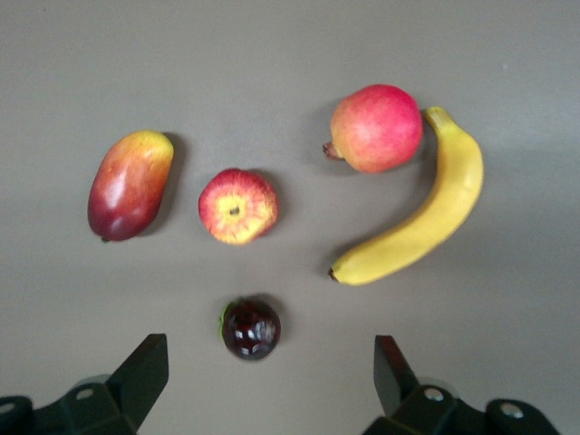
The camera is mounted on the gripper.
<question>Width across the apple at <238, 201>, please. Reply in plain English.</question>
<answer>Somewhere near 6.9 cm.</answer>
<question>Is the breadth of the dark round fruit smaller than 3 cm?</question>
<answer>No</answer>
